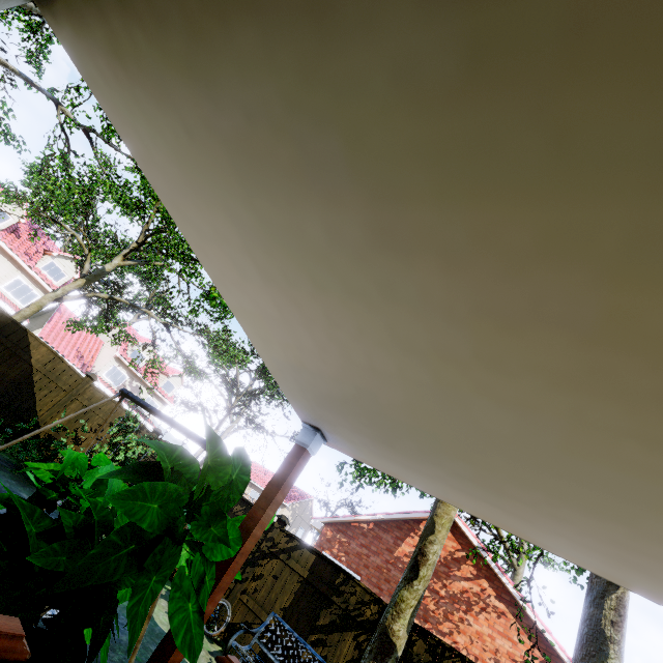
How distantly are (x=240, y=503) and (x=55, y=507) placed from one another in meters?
7.14

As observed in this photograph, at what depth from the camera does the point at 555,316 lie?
95cm

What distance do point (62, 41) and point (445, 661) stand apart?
28.0 ft

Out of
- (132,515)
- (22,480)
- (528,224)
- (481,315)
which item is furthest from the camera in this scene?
(22,480)

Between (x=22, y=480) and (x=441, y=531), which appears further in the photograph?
(x=22, y=480)

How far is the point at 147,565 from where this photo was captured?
62.1 inches

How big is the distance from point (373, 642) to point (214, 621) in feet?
11.8

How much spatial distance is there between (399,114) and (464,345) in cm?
79

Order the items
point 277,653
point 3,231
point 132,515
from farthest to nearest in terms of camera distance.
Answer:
point 3,231
point 277,653
point 132,515

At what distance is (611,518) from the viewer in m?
1.48

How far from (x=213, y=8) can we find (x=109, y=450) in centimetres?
957

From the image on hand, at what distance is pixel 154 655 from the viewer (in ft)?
6.75

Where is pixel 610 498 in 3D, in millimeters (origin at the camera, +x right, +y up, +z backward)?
(1171, -702, -1391)

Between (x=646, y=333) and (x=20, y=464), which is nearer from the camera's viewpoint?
(x=646, y=333)

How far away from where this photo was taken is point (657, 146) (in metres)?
0.61

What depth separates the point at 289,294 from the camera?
163 centimetres

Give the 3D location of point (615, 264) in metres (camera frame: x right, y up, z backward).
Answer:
(0.67, 0.16, -0.78)

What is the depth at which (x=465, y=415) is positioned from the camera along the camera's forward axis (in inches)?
60.6

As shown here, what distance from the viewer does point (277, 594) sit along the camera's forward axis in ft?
23.1

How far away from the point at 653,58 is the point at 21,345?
1120 centimetres

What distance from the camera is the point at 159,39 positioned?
1019mm

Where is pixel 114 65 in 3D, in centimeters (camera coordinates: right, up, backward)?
(-78, 96, -119)

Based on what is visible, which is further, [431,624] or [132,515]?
[431,624]
